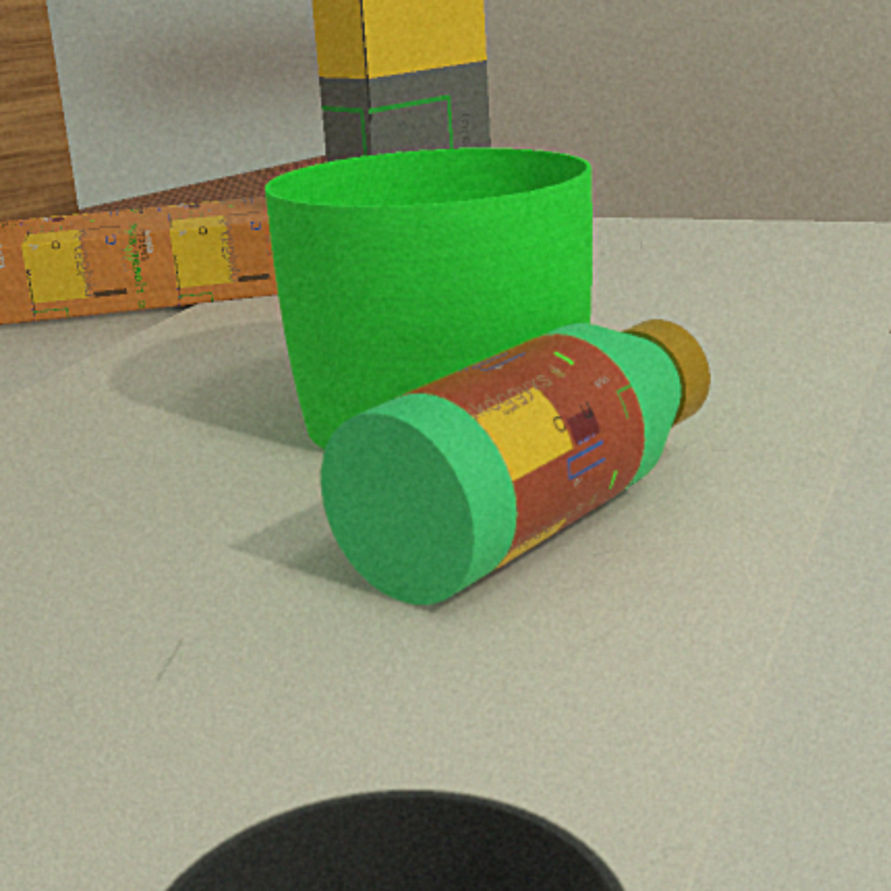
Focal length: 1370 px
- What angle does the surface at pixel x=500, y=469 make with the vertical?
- 25°
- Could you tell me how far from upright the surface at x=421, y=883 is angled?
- 1°
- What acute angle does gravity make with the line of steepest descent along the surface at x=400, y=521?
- 0°
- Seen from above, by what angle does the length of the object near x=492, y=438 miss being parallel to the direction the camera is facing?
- 41°
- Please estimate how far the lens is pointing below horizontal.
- 21°
